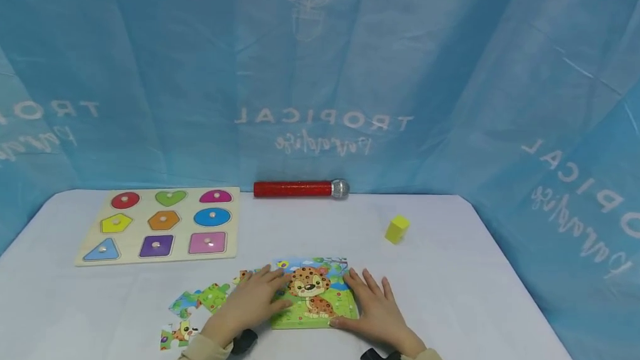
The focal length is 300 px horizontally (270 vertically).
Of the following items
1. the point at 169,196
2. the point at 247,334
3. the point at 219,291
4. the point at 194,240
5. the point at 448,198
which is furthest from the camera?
the point at 448,198

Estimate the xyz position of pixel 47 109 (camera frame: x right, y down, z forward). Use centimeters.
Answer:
(-51.3, -14.7, 55.4)

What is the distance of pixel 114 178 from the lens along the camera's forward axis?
0.683 m

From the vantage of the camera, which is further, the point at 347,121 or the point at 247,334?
the point at 347,121

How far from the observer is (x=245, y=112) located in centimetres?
61.0

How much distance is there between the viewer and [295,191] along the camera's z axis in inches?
28.88

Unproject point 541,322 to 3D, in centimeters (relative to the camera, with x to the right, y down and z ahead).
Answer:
(39.3, 28.2, 54.5)

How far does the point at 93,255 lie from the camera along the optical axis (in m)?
0.542

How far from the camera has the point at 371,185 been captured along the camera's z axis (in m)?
0.788

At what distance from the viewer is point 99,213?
0.626 meters

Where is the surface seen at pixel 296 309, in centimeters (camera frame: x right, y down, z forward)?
(-4.1, 25.0, 51.1)

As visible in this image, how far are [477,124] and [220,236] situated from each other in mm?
604

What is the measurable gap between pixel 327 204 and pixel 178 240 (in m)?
0.343

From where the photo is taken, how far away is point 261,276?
1.665ft

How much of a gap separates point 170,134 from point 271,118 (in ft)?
0.700

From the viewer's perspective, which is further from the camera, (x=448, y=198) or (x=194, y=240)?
(x=448, y=198)

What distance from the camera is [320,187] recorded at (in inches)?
29.25

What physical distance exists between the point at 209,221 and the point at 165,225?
3.57 inches

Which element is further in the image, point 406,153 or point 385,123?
point 406,153

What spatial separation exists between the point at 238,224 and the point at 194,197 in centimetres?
13.8

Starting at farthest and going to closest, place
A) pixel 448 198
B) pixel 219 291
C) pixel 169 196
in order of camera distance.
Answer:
pixel 448 198 > pixel 169 196 > pixel 219 291

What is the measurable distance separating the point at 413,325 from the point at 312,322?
17.6 centimetres

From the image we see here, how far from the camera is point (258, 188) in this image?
709 mm
